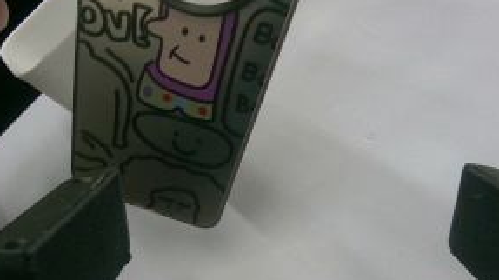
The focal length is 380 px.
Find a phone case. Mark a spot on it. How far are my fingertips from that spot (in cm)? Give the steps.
Where the fingertips would meet: at (291, 213), depth ≈ 11.2 cm
Phone case: at (176, 56), depth ≈ 14.8 cm
Forward = object depth - fingertip depth = 14.8 - 11.2 = 3.6 cm
Right of the fingertips ≈ -4.2 cm
Down from the fingertips ≈ -5.9 cm
Total distance = √(forward² + right² + down²) = √(3.6² + (-4.2)² + (-5.9)²) = 8.1 cm
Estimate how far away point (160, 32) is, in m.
0.144
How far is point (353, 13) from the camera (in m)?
0.279
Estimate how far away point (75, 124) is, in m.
0.171
